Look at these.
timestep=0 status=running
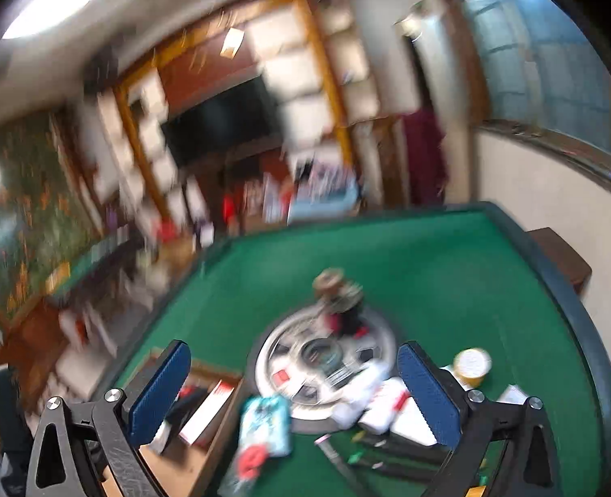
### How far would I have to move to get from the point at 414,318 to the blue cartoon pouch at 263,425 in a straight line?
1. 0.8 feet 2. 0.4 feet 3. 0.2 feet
1

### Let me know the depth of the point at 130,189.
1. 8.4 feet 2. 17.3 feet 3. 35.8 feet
1

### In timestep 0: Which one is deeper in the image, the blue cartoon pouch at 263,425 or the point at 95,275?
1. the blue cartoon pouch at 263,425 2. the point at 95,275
2

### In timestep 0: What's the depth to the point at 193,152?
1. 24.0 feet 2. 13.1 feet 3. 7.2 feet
3

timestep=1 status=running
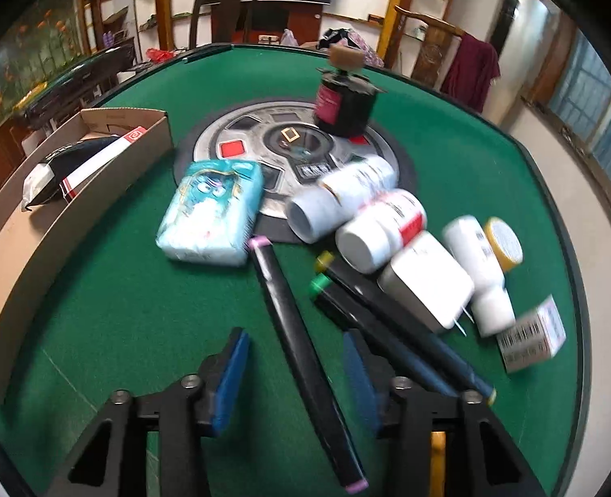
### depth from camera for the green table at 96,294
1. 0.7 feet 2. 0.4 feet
2

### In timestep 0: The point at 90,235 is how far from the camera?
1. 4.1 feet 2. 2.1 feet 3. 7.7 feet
3

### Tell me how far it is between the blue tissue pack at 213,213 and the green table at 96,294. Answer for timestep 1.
0.3 feet.

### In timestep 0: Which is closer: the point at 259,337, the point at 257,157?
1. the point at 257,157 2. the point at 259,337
2

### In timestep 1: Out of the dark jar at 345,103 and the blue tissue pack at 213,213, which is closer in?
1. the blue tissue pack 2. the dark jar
1

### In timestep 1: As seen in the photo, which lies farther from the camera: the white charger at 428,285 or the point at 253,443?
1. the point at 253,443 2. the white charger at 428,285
2

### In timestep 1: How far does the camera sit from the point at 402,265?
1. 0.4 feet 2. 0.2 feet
1

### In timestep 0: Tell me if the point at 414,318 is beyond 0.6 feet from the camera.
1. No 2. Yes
2

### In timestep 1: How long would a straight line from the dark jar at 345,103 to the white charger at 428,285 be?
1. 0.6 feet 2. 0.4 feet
1

